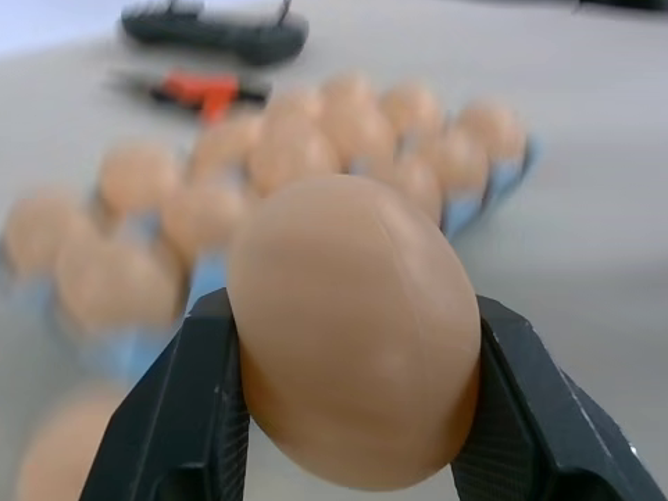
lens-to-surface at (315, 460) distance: 7.6 centimeters
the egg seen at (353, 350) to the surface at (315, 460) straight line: 1.8 centimeters
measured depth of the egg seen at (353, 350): 7.1 centimeters
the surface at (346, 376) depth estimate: 7.1 centimeters
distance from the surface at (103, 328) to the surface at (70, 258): 2.9 centimeters
